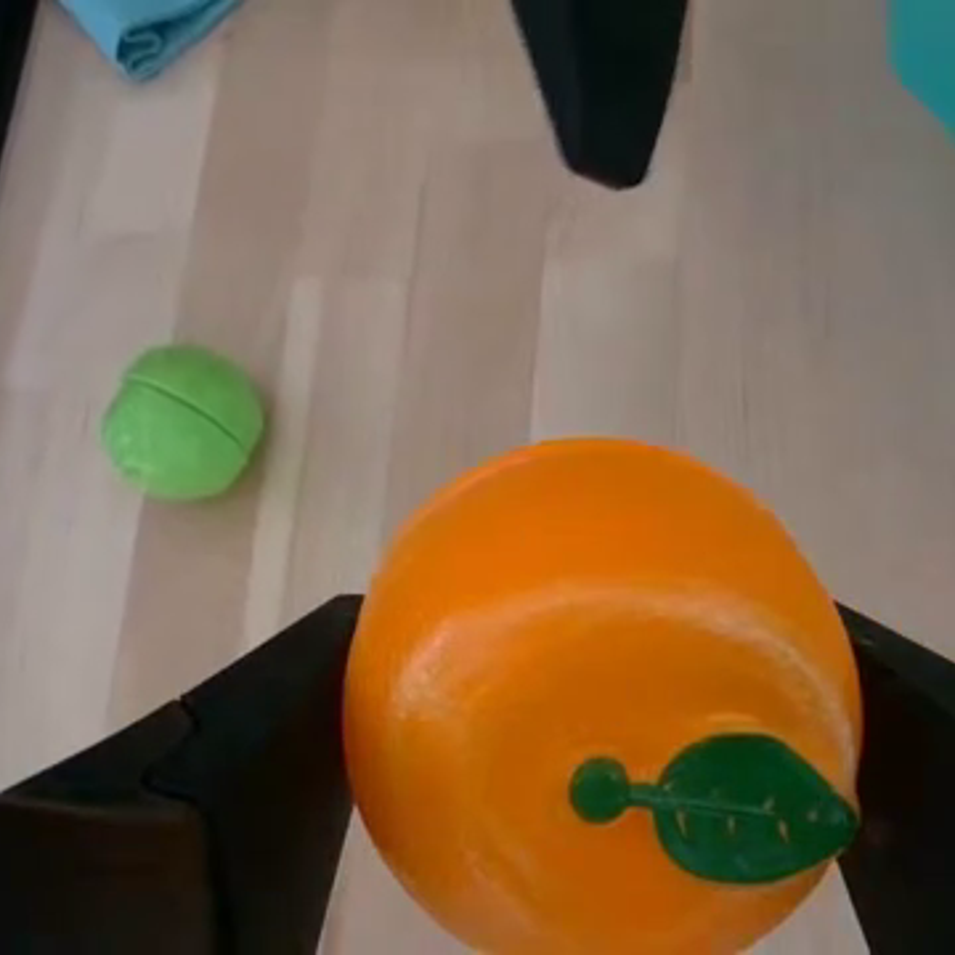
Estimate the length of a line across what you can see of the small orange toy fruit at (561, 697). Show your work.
Real size ≈ 4.7 cm
Edges: (346, 697), (858, 697)
Size in pixels = 858 - 346 = 512 px
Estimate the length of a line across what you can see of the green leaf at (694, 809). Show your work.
Real size ≈ 2.3 cm
Edges: (574, 809), (850, 809)
Size in pixels = 850 - 574 = 276 px
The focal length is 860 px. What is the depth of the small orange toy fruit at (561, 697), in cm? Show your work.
Depth = focal length · real size / size in pixels = 860 · 4.7 / 512 = 7.9 cm
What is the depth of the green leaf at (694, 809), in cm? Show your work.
Depth = focal length · real size / size in pixels = 860 · 2.3 / 276 = 7.2 cm
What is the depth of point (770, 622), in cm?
7.4
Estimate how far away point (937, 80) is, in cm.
26.2
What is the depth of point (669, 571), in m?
0.075
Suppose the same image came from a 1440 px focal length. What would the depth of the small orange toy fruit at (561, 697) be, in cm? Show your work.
Depth = focal length · real size / size in pixels = 1440 · 4.7 / 512 = 13.2 cm
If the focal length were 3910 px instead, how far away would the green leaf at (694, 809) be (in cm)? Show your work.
Depth = focal length · real size / size in pixels = 3910 · 2.3 / 276 = 32.6 cm
